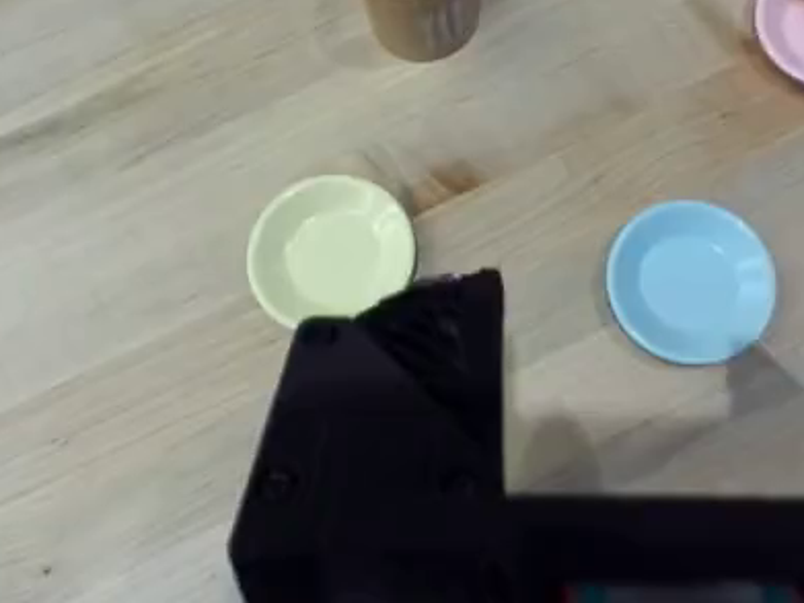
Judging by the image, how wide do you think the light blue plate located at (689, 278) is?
79 millimeters

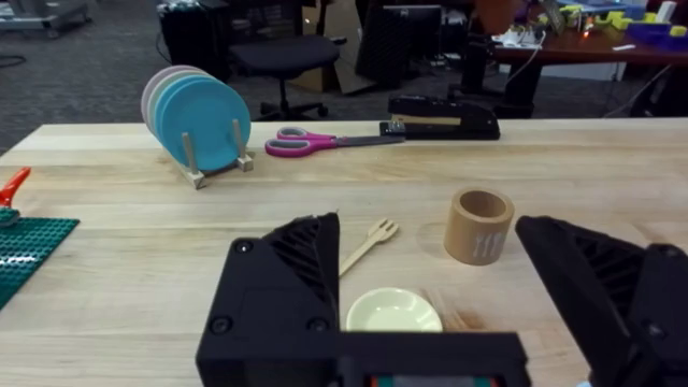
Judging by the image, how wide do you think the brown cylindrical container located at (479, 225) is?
55 millimeters

